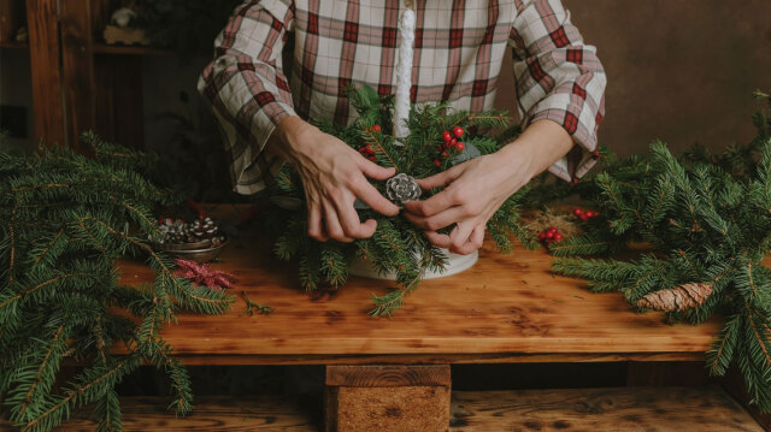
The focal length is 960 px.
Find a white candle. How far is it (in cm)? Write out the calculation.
Location: (404, 74)
Endpoints: (400, 137), (407, 10)
Span in pixels = √((407 - 400)² + (137 - 10)²) = 127 px
Real span ≈ 17.0 cm
Depth = focal length · real span / span in pixels = 960 · 17.0 / 127 = 128.5 cm
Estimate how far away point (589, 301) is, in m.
1.254
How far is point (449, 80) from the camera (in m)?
1.640
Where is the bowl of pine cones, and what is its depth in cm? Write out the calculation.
Location: (190, 238)
Endpoints: (151, 236), (227, 242)
Span in pixels = √((227 - 151)² + (242 - 236)²) = 76 px
Real span ≈ 10.7 cm
Depth = focal length · real span / span in pixels = 960 · 10.7 / 76 = 135.2 cm
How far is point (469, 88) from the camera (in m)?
1.656
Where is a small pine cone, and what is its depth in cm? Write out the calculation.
Location: (677, 297)
Endpoints: (637, 305), (711, 291)
Span in pixels = √((711 - 637)² + (305 - 291)²) = 75 px
Real span ≈ 9.2 cm
Depth = focal length · real span / span in pixels = 960 · 9.2 / 75 = 117.8 cm
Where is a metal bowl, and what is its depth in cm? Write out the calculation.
Location: (195, 253)
Endpoints: (162, 249), (221, 250)
Span in pixels = √((221 - 162)² + (250 - 249)²) = 59 px
Real span ≈ 8.2 cm
Depth = focal length · real span / span in pixels = 960 · 8.2 / 59 = 133.4 cm
